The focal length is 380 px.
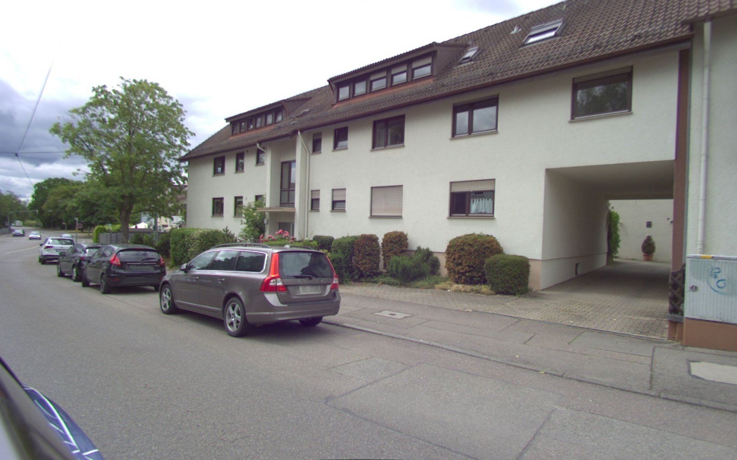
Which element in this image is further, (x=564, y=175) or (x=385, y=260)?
(x=385, y=260)

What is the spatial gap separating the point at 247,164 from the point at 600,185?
60.8ft

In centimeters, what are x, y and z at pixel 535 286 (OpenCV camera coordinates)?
(522, 171, 1158)

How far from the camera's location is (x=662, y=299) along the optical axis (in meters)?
10.6

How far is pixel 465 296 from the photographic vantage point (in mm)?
11018

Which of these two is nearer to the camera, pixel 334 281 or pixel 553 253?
pixel 334 281

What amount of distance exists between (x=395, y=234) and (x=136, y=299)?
8513 mm

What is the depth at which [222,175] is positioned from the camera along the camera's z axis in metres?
25.8

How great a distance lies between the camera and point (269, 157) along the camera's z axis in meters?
20.2

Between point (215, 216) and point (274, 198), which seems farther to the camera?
point (215, 216)

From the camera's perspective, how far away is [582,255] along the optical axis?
1490 cm

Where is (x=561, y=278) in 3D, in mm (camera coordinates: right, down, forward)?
(6738, 1658, 12992)

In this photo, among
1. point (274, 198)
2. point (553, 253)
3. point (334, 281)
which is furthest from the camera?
point (274, 198)

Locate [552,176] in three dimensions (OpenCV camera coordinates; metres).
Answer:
(5.92, -1.57, 11.97)

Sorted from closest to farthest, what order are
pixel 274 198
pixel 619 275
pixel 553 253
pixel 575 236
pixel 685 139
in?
pixel 685 139, pixel 553 253, pixel 575 236, pixel 619 275, pixel 274 198

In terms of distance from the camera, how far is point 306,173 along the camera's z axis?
735 inches

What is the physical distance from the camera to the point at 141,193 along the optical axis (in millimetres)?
26362

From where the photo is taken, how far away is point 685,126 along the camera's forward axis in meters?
9.29

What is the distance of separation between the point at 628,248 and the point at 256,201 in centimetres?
2250

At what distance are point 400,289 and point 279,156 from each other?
1124 centimetres

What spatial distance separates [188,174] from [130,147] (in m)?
4.05

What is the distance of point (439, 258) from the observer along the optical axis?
45.3ft

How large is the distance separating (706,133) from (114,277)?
1567 cm
